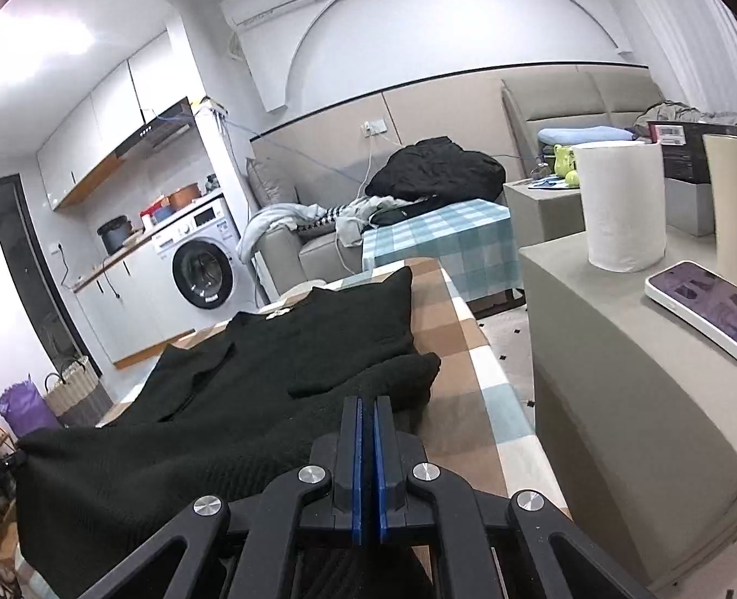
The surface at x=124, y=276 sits 242 cm from the camera.
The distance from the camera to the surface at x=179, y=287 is 236 cm.
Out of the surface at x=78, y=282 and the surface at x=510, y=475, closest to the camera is the surface at x=510, y=475.
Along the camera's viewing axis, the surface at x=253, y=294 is 246 cm out.
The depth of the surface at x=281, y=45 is 226 cm.
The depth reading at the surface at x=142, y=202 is 259 cm.
